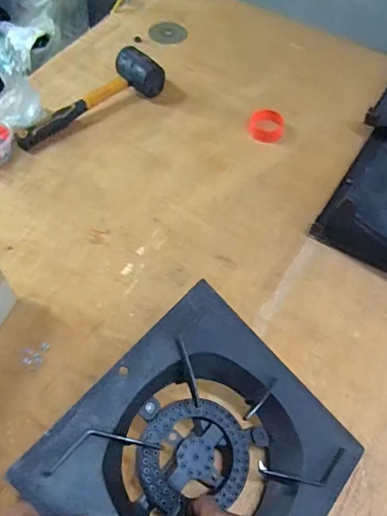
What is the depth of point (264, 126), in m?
0.839
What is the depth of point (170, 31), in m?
1.015
